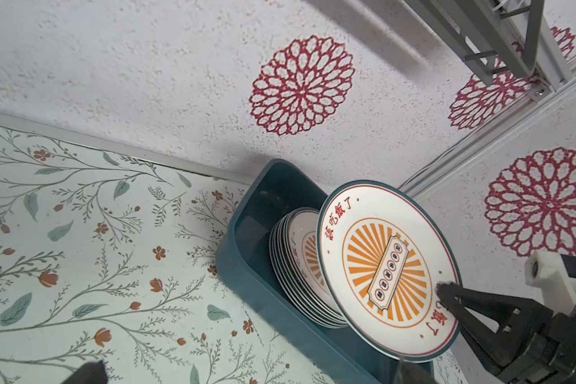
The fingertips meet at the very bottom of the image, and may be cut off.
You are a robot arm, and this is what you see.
The straight-line distance between the gripper tips and the sunburst plate at (386, 269) is 28 centimeters.
The forward offset of the plastic bin at (249, 237) from the gripper's fingertips along the gripper's pointing direction is 33 centimeters.
